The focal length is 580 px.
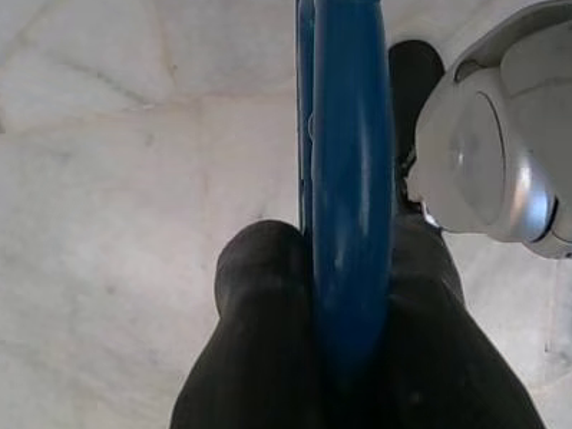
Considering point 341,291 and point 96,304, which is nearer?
point 341,291

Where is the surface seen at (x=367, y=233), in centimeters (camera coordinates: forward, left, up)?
(6.4, -0.9, -0.2)

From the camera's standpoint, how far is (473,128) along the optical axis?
27.0cm

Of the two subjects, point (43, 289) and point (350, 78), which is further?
point (43, 289)

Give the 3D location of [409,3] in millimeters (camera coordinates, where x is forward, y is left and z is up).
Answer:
(550, -117, 200)

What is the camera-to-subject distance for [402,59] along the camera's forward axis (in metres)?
0.555

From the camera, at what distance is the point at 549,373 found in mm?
626

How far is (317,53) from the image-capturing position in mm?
66

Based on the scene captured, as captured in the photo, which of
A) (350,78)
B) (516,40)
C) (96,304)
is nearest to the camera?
(350,78)

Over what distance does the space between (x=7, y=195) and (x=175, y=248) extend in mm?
200

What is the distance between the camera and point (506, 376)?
6.2 cm

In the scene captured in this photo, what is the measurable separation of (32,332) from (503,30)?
0.620 m

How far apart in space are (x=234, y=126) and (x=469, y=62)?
0.351 metres

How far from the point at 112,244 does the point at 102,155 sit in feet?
0.330

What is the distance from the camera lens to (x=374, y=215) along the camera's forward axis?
6.4cm

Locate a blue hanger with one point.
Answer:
[351,96]

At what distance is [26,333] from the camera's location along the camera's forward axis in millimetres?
677

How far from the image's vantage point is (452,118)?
0.296m
